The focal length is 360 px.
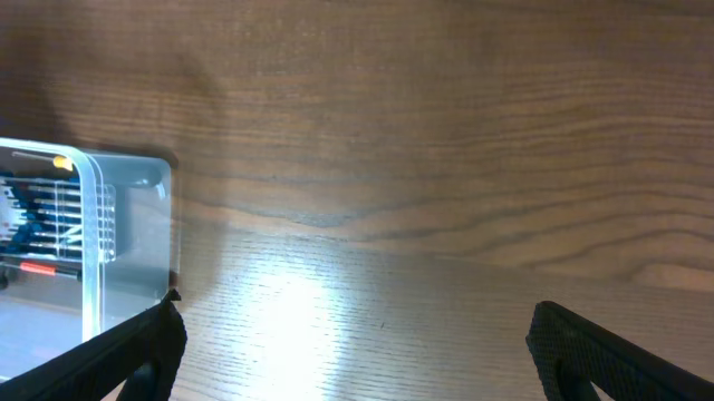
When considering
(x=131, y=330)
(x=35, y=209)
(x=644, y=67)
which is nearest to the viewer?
(x=131, y=330)

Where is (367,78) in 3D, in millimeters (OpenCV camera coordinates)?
(11, -94, 281)

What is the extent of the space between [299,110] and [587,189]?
22.9cm

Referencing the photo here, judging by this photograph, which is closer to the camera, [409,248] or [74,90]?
[409,248]

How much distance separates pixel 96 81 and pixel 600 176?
1.385 ft

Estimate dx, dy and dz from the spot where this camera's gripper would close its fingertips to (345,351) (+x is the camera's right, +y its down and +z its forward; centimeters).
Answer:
(-0.7, 9.9, 22.1)

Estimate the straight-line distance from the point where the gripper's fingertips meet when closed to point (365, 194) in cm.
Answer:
20.3

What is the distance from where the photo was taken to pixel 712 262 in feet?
0.859

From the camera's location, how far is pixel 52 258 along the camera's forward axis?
328 mm

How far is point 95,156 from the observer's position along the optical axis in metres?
0.235

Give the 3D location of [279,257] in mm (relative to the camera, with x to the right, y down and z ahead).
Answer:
(-64, 51, 313)

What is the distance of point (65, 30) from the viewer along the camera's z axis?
0.315 m

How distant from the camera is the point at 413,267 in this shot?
29.6 centimetres

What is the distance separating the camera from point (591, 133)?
0.262 metres

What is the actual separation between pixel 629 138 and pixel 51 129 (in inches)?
19.00

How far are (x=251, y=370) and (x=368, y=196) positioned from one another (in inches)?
7.74

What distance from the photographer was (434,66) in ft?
0.894

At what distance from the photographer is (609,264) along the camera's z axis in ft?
0.894

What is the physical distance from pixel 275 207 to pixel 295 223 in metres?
0.022

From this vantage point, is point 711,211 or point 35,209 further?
point 35,209

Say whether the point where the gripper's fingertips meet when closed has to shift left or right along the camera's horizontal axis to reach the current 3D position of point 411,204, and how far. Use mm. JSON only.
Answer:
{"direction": "right", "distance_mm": 46}

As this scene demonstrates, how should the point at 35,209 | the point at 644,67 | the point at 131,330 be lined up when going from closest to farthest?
the point at 131,330, the point at 644,67, the point at 35,209

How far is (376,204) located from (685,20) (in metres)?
0.247

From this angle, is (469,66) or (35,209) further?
(35,209)

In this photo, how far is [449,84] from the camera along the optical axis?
0.273 m

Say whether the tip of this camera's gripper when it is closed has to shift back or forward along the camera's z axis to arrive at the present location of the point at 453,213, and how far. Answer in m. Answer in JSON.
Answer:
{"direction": "forward", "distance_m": 0.190}

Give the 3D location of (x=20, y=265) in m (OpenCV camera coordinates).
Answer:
(-0.311, 0.063, 0.335)
